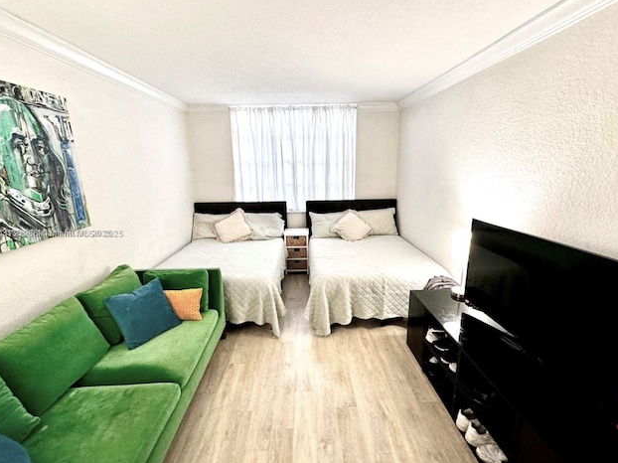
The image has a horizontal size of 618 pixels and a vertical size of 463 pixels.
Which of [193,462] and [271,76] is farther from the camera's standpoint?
[271,76]

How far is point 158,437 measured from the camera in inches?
58.0

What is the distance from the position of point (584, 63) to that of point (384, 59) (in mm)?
1267

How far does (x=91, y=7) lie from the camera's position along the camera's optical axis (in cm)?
154

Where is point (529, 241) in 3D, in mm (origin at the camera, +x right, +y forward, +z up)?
(1151, 1586, -55)

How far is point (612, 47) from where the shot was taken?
1.39m

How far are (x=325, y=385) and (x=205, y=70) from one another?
2.76 metres

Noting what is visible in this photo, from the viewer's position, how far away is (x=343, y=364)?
2538mm

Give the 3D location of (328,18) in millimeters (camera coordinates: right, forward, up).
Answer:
(107, 1687, 1177)

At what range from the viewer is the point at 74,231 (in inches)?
84.4

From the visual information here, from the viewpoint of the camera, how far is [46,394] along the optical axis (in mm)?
1514

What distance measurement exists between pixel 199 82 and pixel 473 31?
2406 millimetres

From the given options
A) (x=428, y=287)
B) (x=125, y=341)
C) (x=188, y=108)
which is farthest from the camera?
(x=188, y=108)

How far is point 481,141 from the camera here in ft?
8.01

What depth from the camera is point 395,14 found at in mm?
1646

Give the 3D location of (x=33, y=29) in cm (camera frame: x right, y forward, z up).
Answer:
(-160, 178, 118)

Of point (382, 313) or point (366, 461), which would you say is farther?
point (382, 313)

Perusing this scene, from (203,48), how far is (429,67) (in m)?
1.83

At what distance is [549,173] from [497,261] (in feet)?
1.93

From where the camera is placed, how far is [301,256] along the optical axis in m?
4.47

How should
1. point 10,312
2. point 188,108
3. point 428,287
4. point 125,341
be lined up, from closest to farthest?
point 10,312
point 125,341
point 428,287
point 188,108

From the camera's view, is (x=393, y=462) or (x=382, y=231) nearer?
(x=393, y=462)

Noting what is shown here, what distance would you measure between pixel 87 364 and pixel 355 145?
12.9ft
